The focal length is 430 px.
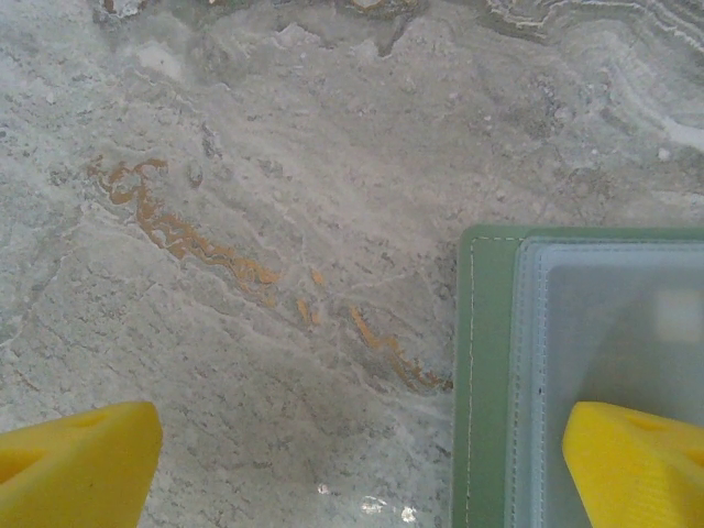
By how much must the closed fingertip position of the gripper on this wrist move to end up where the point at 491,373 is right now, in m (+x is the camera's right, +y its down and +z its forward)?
(0.031, -0.009, 0.012)

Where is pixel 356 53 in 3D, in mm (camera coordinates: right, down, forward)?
(0, -57, 117)

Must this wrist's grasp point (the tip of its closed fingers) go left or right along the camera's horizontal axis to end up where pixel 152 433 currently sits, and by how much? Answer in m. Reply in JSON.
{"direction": "left", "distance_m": 0.045}

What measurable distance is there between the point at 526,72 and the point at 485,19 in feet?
0.058

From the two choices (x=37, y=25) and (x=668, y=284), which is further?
(x=37, y=25)

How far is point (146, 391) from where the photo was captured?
124mm

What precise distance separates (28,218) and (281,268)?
88 mm

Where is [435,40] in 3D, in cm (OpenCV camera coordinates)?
(2.0, -5.9, 11.2)

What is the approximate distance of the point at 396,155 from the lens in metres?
0.113

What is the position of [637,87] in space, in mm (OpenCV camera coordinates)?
(67, -42, 102)

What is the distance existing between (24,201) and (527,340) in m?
0.156

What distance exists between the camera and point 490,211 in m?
0.107

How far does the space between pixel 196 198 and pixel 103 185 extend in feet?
0.106

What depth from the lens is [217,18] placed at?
0.126 m

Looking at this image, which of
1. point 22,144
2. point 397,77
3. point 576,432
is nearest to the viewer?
point 576,432

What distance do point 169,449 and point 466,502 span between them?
0.269 ft

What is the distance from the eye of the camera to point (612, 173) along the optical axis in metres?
0.102

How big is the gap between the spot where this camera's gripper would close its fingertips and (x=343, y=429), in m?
0.021

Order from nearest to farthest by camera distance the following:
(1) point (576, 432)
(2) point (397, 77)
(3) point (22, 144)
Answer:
1. (1) point (576, 432)
2. (2) point (397, 77)
3. (3) point (22, 144)

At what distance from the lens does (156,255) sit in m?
0.126

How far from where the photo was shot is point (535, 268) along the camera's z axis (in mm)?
101

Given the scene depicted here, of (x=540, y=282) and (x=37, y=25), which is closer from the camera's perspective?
(x=540, y=282)

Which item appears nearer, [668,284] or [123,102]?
[668,284]

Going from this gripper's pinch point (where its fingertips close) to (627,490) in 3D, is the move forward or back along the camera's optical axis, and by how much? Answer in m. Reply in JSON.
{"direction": "back", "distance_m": 0.019}

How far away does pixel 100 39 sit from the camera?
0.134 meters

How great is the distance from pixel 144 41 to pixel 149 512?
0.458ft

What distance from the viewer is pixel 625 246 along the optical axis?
0.320ft
